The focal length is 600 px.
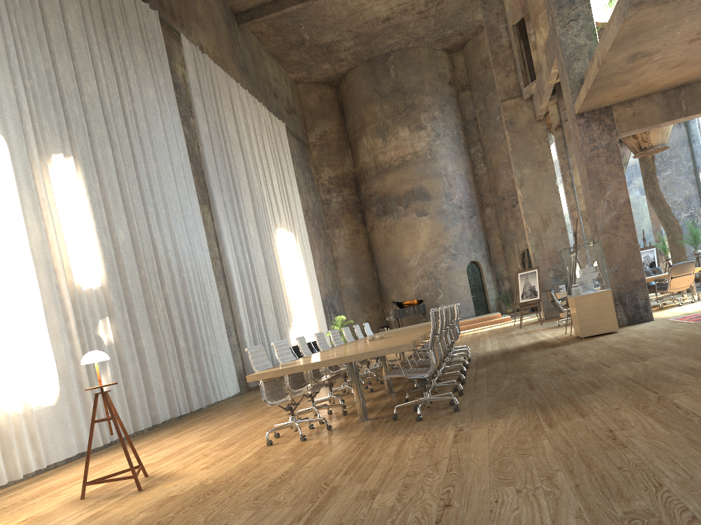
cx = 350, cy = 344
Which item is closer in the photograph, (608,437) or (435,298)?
(608,437)

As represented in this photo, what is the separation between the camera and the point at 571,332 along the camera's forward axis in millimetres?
10956

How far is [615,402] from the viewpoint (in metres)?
4.70

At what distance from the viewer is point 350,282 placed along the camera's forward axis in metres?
25.9

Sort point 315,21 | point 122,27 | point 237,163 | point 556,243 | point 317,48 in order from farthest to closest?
point 317,48 > point 315,21 > point 556,243 > point 237,163 > point 122,27

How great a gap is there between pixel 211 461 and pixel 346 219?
21214mm

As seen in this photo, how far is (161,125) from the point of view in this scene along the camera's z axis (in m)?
12.4

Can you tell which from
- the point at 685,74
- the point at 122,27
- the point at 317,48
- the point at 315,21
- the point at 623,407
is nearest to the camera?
the point at 623,407

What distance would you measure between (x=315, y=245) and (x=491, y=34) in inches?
372

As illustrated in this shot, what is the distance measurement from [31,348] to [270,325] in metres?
8.72

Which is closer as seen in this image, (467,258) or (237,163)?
(237,163)

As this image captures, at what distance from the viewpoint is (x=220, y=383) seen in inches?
496

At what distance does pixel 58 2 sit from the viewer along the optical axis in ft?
31.9

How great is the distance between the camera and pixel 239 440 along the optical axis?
6.89 meters

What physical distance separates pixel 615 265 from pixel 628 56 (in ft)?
11.9

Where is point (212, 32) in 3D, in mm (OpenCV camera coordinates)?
(-3875, -8755, 16898)

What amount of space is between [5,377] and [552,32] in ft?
35.2

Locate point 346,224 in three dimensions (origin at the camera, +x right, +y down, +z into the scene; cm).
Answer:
(-19, -516, 2602)

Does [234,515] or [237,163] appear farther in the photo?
[237,163]

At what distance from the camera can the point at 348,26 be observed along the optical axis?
21.6 meters

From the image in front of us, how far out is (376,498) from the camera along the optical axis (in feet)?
11.5

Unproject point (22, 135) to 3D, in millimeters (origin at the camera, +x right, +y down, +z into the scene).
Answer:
(-4531, -2886, 8305)

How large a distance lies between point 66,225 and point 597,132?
890 cm
